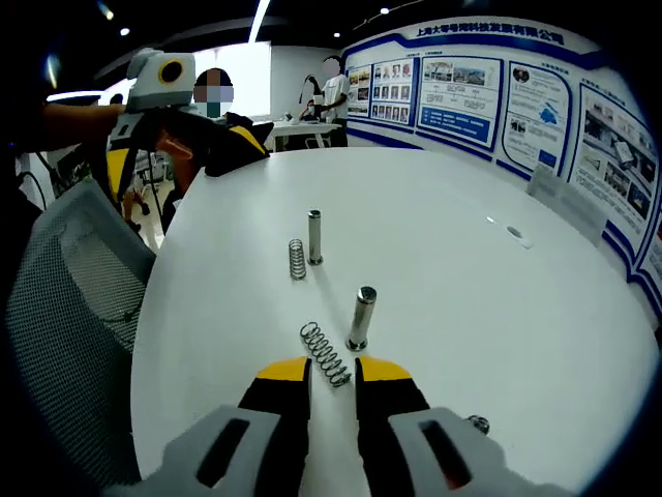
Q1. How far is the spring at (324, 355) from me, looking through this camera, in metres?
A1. 0.148 metres

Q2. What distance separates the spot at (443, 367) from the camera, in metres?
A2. 0.139 metres

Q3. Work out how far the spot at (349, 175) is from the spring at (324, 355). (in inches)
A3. 16.9 inches

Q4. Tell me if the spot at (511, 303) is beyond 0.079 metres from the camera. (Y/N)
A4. Y

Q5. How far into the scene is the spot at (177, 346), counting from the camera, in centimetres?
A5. 13.9 centimetres

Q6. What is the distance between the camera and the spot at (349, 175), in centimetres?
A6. 48.6 centimetres

